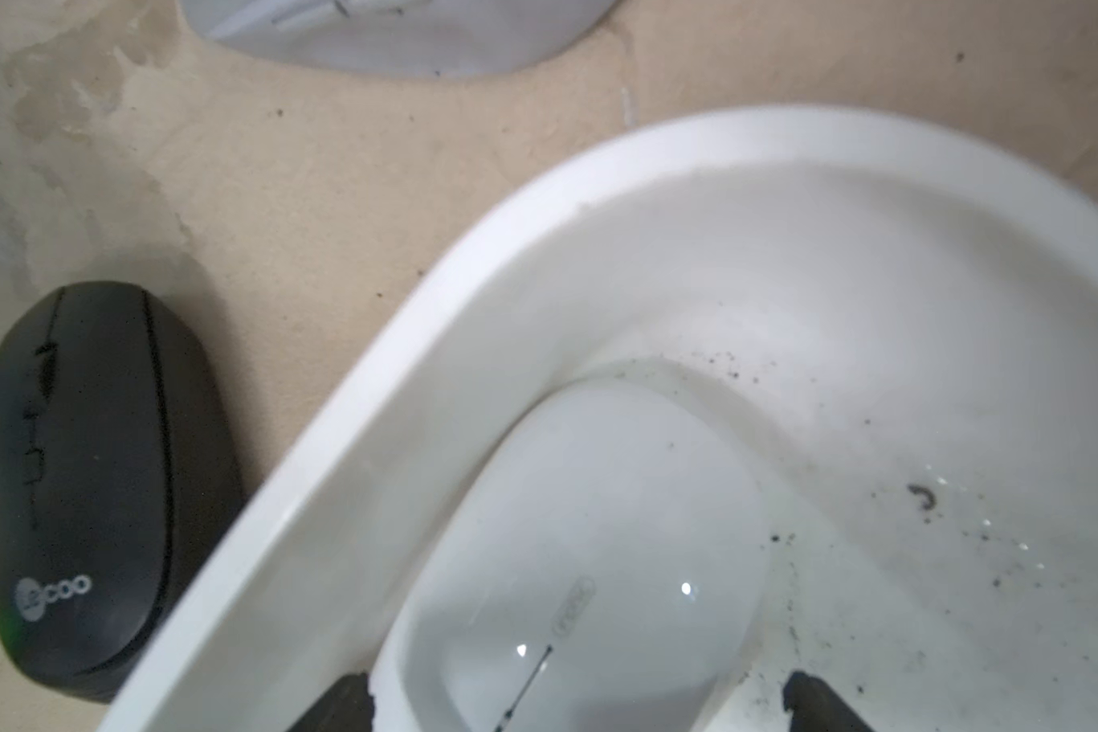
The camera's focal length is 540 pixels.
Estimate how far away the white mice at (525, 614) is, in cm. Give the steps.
Physical span ~ 5.6 cm
Opposite edges: (431, 552), (692, 726)
Apparent span = sqrt((692 - 431)**2 + (726 - 552)**2) = 314 px
Depth = focal length * physical span / apparent span = 540 * 5.6 / 314 = 9.6 cm
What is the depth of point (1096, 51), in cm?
10.8
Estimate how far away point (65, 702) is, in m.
0.158
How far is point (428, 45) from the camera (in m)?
0.117
